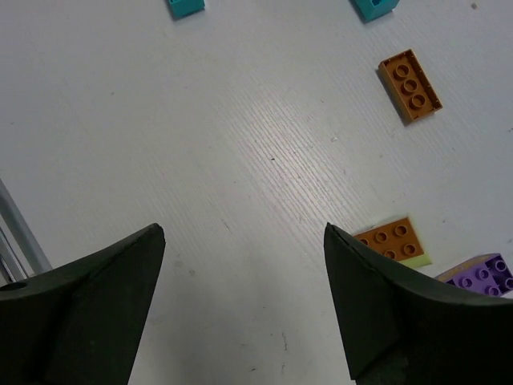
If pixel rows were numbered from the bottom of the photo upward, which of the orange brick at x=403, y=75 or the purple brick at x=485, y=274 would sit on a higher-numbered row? the orange brick
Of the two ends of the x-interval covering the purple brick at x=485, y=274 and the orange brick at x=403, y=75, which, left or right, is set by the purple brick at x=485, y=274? right
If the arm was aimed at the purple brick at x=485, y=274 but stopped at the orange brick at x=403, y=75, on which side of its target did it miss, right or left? left
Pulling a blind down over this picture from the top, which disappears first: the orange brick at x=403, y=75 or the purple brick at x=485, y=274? the orange brick
